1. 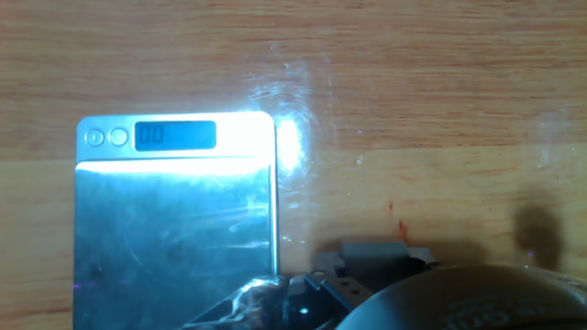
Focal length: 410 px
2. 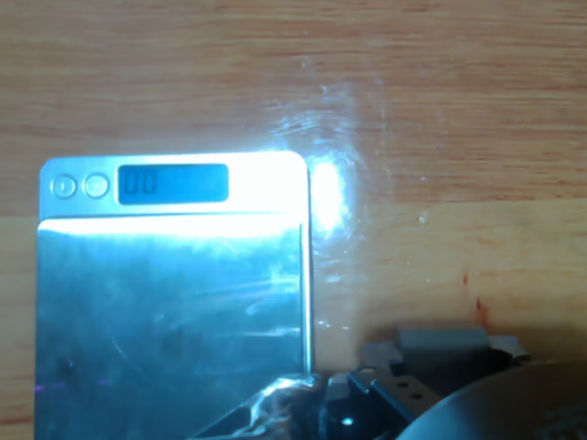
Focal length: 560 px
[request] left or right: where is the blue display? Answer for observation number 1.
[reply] left
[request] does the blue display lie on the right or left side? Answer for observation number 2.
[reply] left
